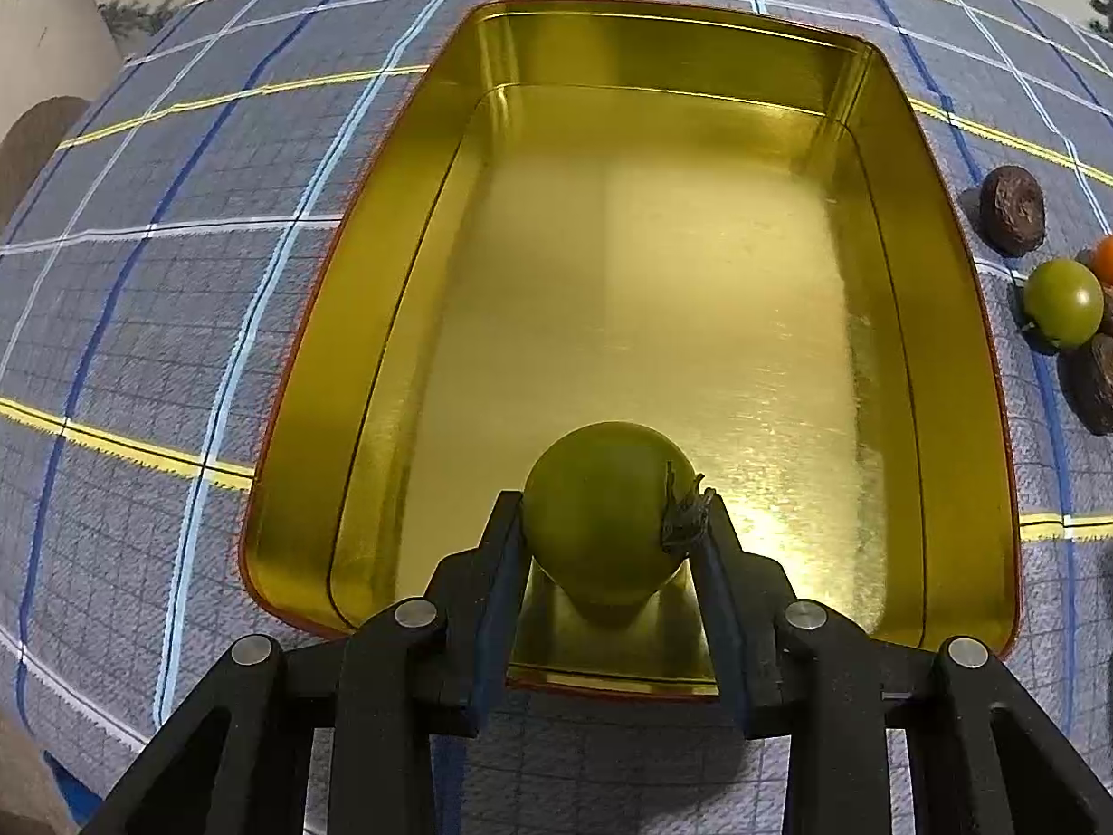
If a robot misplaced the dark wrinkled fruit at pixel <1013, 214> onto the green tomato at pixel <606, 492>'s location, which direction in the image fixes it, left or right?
right
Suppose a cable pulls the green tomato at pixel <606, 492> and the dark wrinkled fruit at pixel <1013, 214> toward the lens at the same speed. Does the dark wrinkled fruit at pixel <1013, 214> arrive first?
no
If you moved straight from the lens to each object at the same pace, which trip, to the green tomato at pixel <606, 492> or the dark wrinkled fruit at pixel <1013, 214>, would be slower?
the dark wrinkled fruit
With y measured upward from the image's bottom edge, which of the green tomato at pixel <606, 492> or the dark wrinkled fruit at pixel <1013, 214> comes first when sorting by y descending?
the dark wrinkled fruit
